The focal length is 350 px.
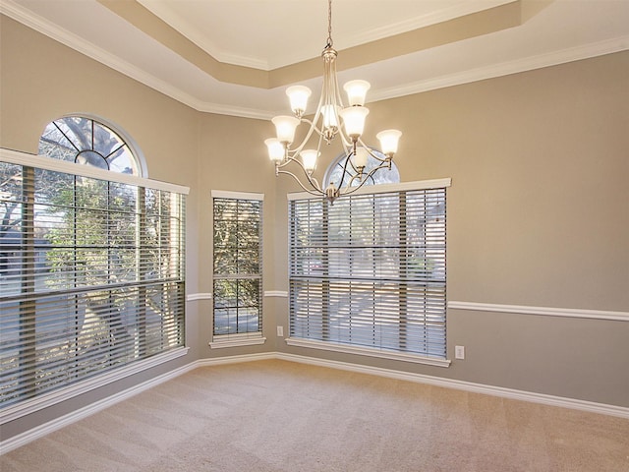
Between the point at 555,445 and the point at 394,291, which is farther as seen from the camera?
the point at 394,291

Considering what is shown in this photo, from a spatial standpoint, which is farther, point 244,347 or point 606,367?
point 244,347

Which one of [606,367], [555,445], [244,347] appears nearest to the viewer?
[555,445]

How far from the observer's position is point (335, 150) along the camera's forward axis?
12.7 ft

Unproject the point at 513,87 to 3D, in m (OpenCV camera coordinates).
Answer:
(1.76, -1.32, 3.09)

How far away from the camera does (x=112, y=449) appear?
91.3 inches

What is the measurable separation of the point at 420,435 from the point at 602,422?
144 cm

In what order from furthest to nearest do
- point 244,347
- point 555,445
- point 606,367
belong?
point 244,347, point 606,367, point 555,445

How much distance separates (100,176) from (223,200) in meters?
1.33

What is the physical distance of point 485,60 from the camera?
3035 mm

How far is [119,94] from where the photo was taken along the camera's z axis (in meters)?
3.06

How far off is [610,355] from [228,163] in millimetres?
3959

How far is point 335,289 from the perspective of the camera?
3861 millimetres

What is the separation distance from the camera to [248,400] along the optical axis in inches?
119

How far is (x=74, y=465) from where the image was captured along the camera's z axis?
7.09 ft

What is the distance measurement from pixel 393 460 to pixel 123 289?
253 centimetres

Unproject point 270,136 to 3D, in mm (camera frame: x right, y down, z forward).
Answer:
(-517, -1179, 4129)

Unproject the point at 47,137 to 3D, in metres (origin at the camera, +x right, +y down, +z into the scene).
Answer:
(-2.02, -0.75, 2.64)

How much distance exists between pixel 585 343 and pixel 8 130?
4544mm

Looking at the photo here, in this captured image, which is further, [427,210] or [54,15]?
[427,210]

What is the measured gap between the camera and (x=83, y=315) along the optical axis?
275cm

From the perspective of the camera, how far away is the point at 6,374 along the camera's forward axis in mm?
2285

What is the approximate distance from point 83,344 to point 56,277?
0.57 metres
